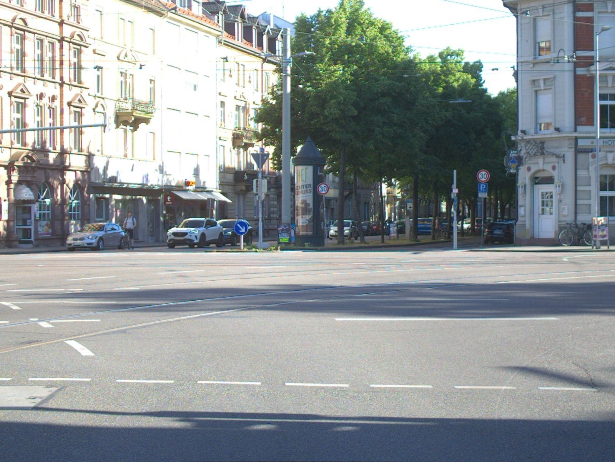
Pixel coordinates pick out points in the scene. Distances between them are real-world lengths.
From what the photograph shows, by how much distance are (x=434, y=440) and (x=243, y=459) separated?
145 centimetres

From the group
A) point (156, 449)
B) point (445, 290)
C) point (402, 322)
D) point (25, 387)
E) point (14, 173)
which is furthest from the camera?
point (14, 173)

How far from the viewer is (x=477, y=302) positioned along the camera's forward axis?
20.1 metres

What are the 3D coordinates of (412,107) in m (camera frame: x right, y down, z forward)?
(5.52, -6.45, 69.42)

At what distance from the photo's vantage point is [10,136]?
6687 cm

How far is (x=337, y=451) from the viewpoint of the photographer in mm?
8124

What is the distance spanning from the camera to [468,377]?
459 inches

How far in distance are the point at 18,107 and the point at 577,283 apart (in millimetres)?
47777

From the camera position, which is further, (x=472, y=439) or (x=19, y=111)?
(x=19, y=111)

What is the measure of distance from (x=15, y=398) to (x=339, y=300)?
1042 cm

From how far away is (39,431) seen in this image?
848 cm

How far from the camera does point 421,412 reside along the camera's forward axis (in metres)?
9.77

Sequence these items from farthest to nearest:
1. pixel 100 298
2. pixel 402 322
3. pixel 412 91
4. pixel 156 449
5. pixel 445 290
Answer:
1. pixel 412 91
2. pixel 445 290
3. pixel 100 298
4. pixel 402 322
5. pixel 156 449

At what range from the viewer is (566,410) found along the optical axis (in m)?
9.91

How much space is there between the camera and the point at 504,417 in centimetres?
951

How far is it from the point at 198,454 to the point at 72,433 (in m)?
1.05

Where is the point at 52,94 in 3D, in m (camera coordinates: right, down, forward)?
(-13.73, -7.29, 70.81)

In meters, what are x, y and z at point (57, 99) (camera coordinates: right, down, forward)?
(-13.64, -7.10, 71.53)

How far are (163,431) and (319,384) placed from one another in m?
2.53

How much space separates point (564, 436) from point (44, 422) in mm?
3471

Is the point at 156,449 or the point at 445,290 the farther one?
the point at 445,290

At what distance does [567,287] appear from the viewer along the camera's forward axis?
2337cm

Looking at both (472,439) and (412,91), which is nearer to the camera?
(472,439)
